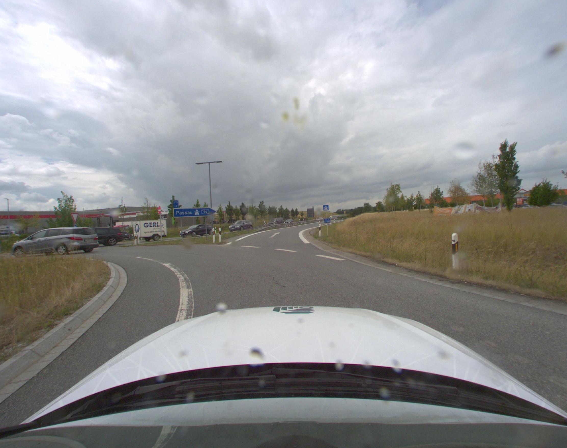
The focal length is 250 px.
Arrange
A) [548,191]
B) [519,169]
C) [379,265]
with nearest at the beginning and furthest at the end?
1. [379,265]
2. [519,169]
3. [548,191]

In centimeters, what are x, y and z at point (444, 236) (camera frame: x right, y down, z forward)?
(629, 47, 953)

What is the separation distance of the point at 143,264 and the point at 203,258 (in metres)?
2.10

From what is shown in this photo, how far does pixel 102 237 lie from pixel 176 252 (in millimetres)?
6692

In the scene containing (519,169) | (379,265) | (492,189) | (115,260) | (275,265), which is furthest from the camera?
(492,189)

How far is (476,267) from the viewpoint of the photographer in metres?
5.68

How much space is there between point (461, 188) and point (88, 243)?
5507cm

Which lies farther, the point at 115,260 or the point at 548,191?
the point at 548,191

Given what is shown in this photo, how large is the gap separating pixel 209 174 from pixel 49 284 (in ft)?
61.3

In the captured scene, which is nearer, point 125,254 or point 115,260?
point 115,260

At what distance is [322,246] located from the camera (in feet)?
40.9

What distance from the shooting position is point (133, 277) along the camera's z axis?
6.97m

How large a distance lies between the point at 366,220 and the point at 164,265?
23.2m

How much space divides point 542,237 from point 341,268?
6397mm

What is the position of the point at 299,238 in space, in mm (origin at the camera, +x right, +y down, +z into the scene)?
(1136, 997, 17364)

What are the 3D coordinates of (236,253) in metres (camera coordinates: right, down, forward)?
(-2.08, 1.27, 11.08)

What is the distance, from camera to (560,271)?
5109 mm

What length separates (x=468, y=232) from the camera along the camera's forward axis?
33.3 feet

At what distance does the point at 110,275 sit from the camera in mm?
6790

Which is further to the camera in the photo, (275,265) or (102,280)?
(275,265)

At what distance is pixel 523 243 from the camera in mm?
7620

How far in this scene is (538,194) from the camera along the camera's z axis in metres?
39.4

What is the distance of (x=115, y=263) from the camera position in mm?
9592
